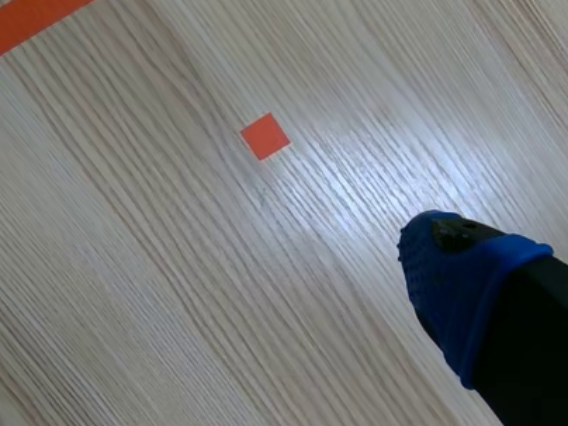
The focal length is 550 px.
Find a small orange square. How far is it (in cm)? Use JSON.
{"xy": [265, 135], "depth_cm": 29.3}
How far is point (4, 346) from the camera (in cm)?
25.6
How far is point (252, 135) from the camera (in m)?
0.291
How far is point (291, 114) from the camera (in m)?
0.297
